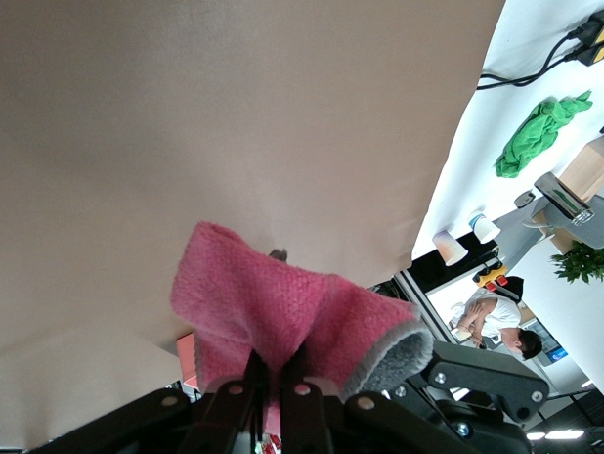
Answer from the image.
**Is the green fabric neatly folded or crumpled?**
Crumpled and bunched up

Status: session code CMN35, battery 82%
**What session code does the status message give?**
The session code is CMN35.

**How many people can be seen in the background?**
One person

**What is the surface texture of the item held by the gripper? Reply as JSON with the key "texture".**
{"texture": "soft and fuzzy"}

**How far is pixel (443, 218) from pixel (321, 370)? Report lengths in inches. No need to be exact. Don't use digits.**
Thirty-nine inches

